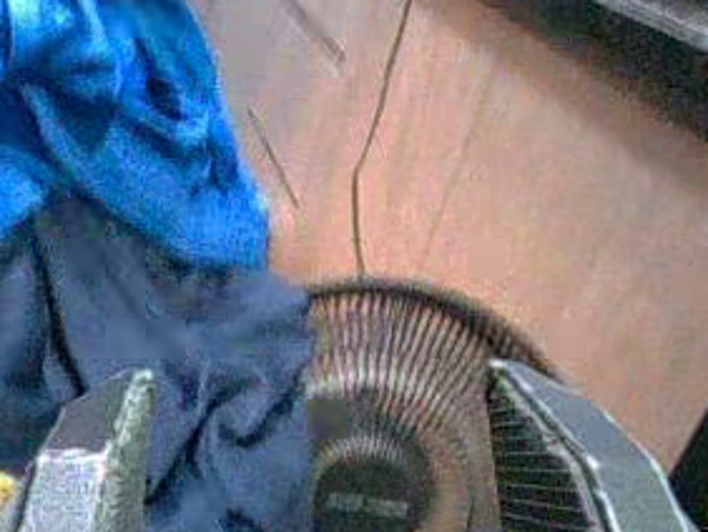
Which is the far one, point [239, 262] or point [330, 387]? point [330, 387]
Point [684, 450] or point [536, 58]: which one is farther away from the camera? point [536, 58]
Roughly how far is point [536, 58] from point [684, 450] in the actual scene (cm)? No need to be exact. approximately 42 cm
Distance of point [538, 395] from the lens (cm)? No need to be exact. approximately 10 cm
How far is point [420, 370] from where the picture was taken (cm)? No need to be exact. approximately 75 cm
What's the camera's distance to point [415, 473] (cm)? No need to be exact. approximately 74 cm
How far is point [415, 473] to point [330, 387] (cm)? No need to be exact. approximately 9 cm
